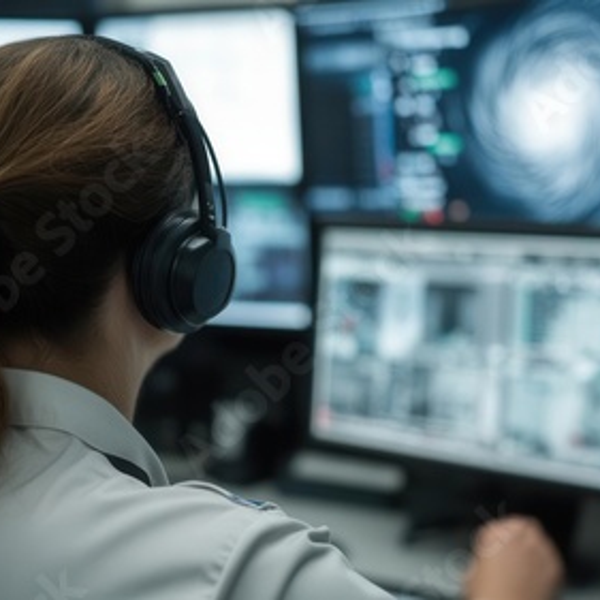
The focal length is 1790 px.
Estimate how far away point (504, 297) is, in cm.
185.3
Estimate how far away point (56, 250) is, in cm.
125.5
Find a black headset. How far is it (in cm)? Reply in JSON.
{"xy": [182, 238], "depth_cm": 131.2}
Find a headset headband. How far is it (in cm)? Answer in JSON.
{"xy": [184, 129], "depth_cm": 131.5}
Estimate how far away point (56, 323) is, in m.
1.286
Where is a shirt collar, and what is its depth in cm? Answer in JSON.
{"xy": [80, 419], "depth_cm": 126.5}
